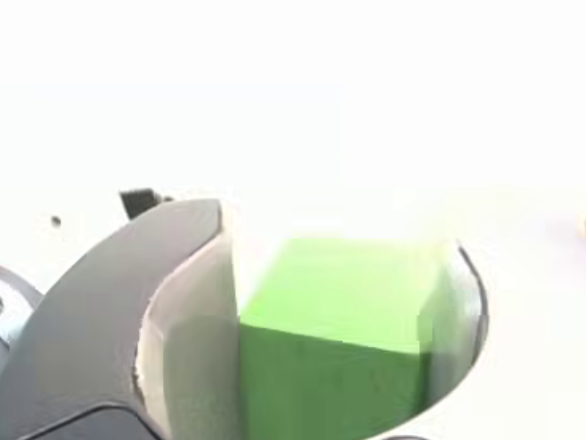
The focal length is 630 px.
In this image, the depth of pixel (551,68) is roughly 22.2 centimeters.
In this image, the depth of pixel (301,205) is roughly 26.6 centimeters.
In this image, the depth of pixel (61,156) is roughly 28.3 centimeters.
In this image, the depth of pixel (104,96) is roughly 26.4 centimeters.
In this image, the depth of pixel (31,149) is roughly 28.5 centimeters.
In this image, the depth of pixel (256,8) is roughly 23.4 centimeters.
